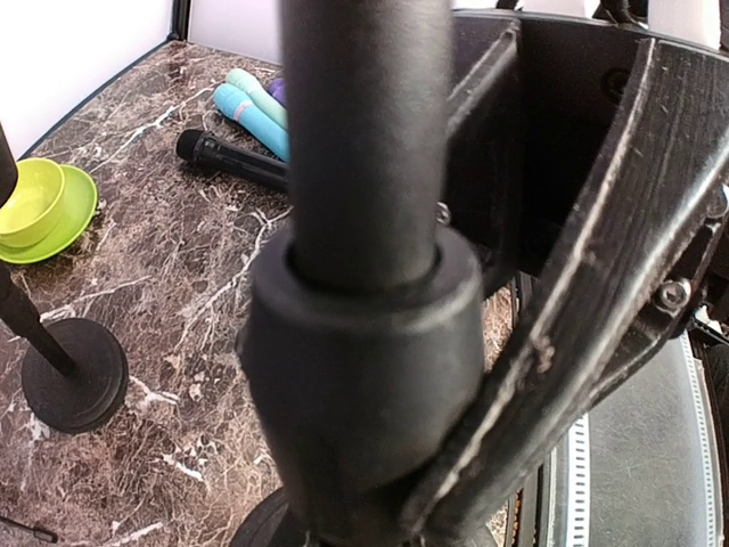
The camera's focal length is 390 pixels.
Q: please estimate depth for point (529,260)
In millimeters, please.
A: Point (529,260) is at a depth of 101 millimeters.
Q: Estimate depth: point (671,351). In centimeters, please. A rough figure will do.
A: From where the picture was taken, point (671,351) is about 56 centimeters away.
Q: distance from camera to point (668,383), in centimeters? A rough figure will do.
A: From the viewpoint of this photo, point (668,383) is 51 centimeters away.
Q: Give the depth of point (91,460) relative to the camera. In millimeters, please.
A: In this image, the depth of point (91,460) is roughly 254 millimeters.
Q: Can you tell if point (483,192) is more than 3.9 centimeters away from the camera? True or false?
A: true
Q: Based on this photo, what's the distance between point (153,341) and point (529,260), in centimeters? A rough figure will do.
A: From point (153,341) to point (529,260) it is 34 centimeters.
